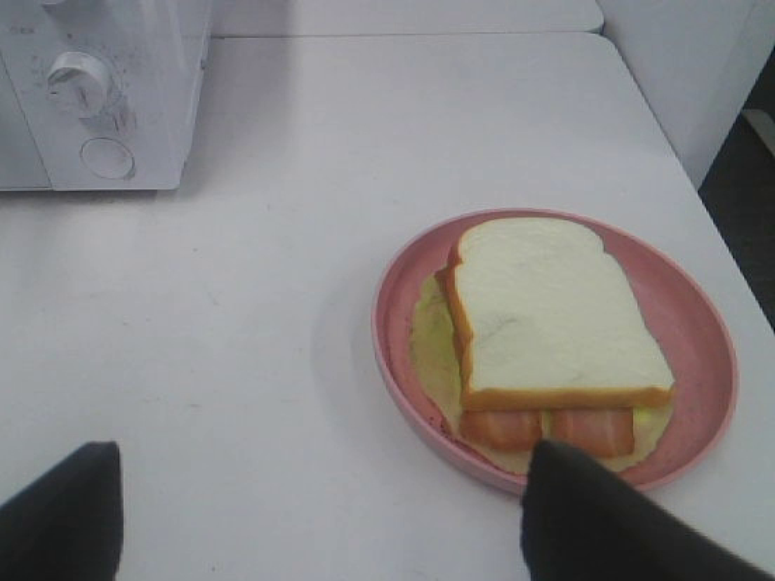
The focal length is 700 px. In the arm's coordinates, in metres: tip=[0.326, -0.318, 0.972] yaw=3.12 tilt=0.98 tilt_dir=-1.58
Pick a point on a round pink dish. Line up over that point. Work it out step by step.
Round pink dish: at (392, 338)
Going straight down, the gripper lands: below the image
Error right in the image ≈ 0.044 m
Error up in the image ≈ 0.190 m
Image right, in the arm's axes = (cos(yaw), sin(yaw)) = (cos(3.12), sin(3.12)) = (-1.000, 0.022)
Image up, in the arm's axes = (-sin(yaw), cos(yaw)) = (-0.022, -1.000)
Move = error right × image right + error up × image up = 0.044 × (-1.000, 0.022) + 0.190 × (-0.022, -1.000) = (-0.048, -0.189) m
New position = tip + move = (0.326, -0.318) + (-0.048, -0.189) = (0.278, -0.507) m
Length of the move = √((-0.048)² + (-0.189)²) = 0.195 m
Lined up to begin with (within 0.02 m)? 0.195 ≥ 0.02, so no
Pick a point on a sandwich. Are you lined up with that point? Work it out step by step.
Sandwich: at (549, 315)
Going straight down, the gripper lands: below the image
Error right in the image ≈ 0.128 m
Error up in the image ≈ 0.181 m
Image right, in the arm's axes = (cos(yaw), sin(yaw)) = (cos(3.12), sin(3.12)) = (-1.000, 0.022)
Image up, in the arm's axes = (-sin(yaw), cos(yaw)) = (-0.022, -1.000)
Move = error right × image right + error up × image up = 0.128 × (-1.000, 0.022) + 0.181 × (-0.022, -1.000) = (-0.132, -0.178) m
New position = tip + move = (0.326, -0.318) + (-0.132, -0.178) = (0.194, -0.496) m
Length of the move = √((-0.132)² + (-0.178)²) = 0.222 m
Lined up (within 0.02 m)? 0.222 ≥ 0.02, so no
